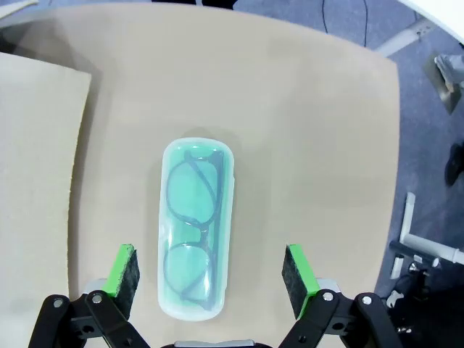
How wide must the gripper open to fit around the mint-green case (centimeters)?
Answer: 6.5
What distance separates the mint-green case from the camera (centimeters)?
Answer: 21.9
